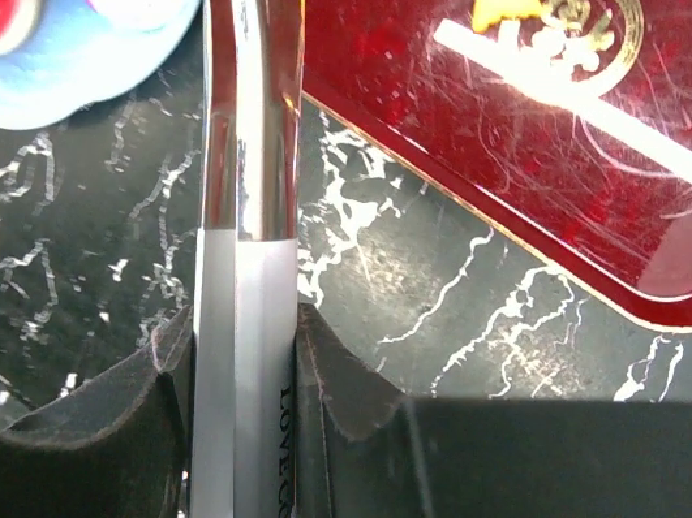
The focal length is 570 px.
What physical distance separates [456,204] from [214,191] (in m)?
0.185

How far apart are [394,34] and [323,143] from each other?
0.062m

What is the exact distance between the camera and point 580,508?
1.26 inches

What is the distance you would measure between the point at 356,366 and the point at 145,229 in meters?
0.256

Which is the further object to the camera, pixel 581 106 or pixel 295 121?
pixel 581 106

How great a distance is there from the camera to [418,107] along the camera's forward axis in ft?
0.892

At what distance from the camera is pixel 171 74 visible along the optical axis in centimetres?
29.7

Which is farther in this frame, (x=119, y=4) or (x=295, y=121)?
(x=119, y=4)

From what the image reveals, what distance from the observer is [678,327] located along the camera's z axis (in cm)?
25.6

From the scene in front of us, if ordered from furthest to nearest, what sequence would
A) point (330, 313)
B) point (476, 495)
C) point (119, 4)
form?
point (330, 313), point (119, 4), point (476, 495)

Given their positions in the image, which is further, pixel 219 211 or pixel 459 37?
pixel 459 37

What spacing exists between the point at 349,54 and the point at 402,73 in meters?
0.027

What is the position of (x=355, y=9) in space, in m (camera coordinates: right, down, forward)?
(0.004, -0.118, 0.267)

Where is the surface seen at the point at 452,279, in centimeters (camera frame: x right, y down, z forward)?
(5.2, 1.0, 29.1)

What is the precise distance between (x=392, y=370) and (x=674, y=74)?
18.6 cm

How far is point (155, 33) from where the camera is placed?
0.880 feet

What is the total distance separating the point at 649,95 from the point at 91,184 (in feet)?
0.950

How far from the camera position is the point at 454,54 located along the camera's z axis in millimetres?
263

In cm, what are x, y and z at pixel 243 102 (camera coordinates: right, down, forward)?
(-2.1, -3.2, 11.2)

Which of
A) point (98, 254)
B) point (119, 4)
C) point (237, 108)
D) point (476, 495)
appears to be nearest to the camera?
point (476, 495)

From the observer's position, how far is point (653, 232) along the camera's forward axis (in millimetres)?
265

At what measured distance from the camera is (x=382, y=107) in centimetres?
27.5

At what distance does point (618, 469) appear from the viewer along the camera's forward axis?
0.033m
